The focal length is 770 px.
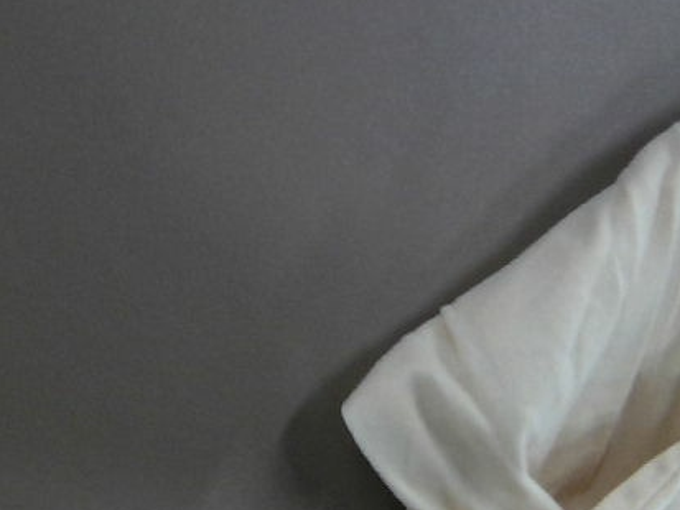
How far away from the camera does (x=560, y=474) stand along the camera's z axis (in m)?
0.167

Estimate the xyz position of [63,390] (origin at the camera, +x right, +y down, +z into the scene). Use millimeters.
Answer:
(-51, 25, 145)

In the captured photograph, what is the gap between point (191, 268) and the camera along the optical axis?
0.150m

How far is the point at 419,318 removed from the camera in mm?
164

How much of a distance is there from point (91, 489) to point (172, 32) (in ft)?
0.286

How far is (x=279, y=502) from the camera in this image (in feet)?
0.517

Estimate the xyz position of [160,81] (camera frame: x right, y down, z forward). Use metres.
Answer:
(-0.033, -0.032, 0.147)

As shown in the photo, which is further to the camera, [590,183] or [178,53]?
[590,183]

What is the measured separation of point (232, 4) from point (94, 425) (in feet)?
0.275

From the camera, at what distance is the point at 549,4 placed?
168 millimetres

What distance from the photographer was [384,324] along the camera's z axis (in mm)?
162

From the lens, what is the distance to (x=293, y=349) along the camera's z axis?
15.7cm

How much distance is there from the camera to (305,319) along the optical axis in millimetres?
157

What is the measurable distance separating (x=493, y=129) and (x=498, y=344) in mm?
48

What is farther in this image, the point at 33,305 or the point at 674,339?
the point at 674,339

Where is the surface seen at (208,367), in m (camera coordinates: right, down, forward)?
(-0.026, 0.022, 0.152)

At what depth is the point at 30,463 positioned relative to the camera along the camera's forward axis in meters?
0.144

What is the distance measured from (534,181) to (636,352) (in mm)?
45

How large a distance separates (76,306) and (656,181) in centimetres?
12.0

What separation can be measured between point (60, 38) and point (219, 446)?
8.2 centimetres
